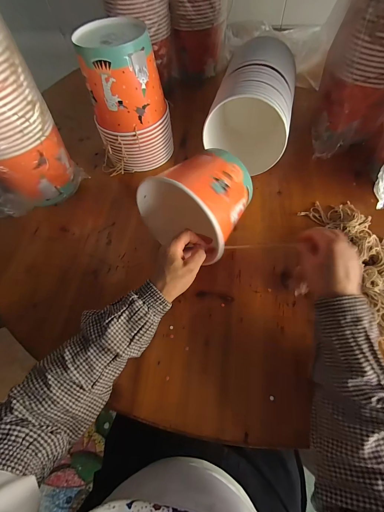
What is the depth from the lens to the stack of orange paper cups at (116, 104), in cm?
48.0
